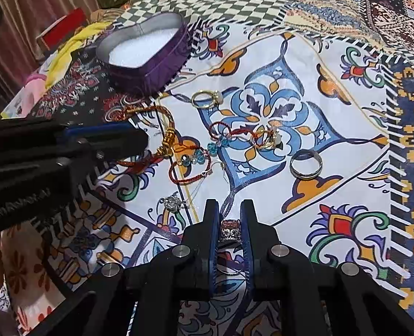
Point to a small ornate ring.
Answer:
[230, 232]

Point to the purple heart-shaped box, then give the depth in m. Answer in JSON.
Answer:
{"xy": [147, 48], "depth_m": 0.198}

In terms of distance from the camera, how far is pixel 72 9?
1182mm

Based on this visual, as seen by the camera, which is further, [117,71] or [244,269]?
[117,71]

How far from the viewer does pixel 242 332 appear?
8.3cm

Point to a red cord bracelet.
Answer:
[192,171]

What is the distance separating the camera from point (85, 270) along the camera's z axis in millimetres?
118

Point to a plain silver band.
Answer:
(306, 164)

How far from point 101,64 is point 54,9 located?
69.28 inches

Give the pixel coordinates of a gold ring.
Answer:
(205,98)

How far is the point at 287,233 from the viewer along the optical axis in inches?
4.53

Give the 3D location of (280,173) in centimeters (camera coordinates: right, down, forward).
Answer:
(4.7, 0.4, 14.1)

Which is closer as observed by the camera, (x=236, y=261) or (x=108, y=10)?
(x=236, y=261)

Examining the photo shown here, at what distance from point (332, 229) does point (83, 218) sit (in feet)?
0.512

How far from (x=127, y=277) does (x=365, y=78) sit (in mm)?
209

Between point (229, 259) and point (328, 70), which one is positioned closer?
point (229, 259)

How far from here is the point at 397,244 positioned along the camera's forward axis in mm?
73

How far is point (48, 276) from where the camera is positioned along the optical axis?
0.118m

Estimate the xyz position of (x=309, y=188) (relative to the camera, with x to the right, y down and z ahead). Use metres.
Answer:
(0.063, 0.013, 0.129)

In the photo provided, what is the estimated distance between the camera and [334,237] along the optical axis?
98 millimetres

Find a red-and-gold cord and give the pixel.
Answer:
[144,115]

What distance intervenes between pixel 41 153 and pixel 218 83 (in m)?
0.148

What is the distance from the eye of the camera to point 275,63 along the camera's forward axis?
169 millimetres
